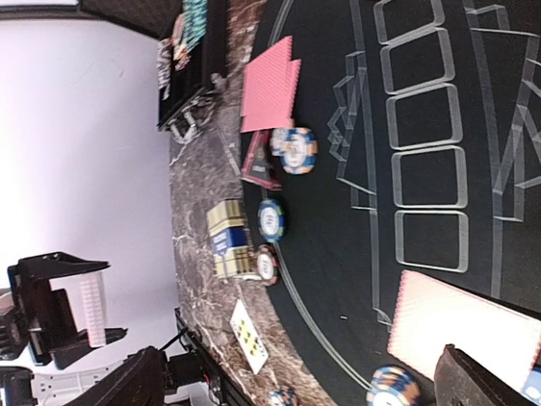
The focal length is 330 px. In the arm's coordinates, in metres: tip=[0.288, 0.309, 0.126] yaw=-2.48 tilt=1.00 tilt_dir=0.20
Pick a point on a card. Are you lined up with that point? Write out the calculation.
Card: at (243, 327)
Spot straight below the gripper: (469, 292)
Gap right in the picture: about -0.297 m
Gap up in the picture: about -0.130 m
Picture right, in the arm's axes = (cos(yaw), sin(yaw)) = (cos(-2.48), sin(-2.48)) = (-0.789, -0.614)
Picture up, in the arm's axes = (-sin(yaw), cos(yaw)) = (0.614, -0.789)
Move = gap right * picture right + gap up * picture up = -0.297 * (-0.789, -0.614) + (-0.130) * (0.614, -0.789) = (0.155, 0.285) m
Goal = tip + move = (0.288, 0.309) + (0.155, 0.285) = (0.443, 0.594) m
Distance to move = sqrt(0.155^2 + 0.285^2) = 0.324 m
Lined up (within 0.02 m)? 0.324 >= 0.02, so no
